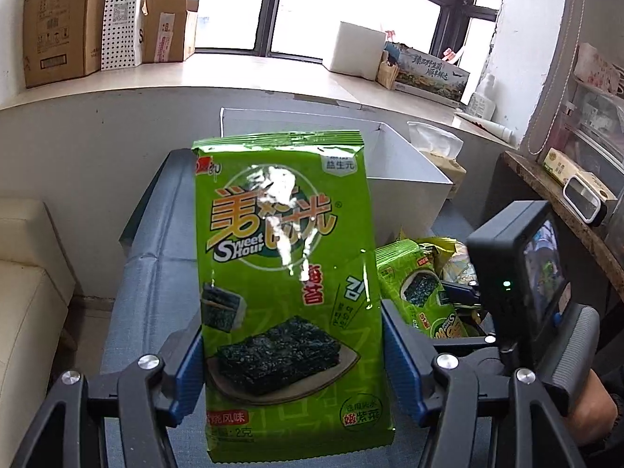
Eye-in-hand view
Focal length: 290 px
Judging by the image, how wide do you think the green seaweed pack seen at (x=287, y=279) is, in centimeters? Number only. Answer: 6.6
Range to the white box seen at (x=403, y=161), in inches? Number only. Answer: 17.3
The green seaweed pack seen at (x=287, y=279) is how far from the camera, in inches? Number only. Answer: 4.1
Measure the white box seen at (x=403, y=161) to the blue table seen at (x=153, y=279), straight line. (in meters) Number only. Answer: 0.400
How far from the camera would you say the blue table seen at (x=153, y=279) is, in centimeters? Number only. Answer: 29.1
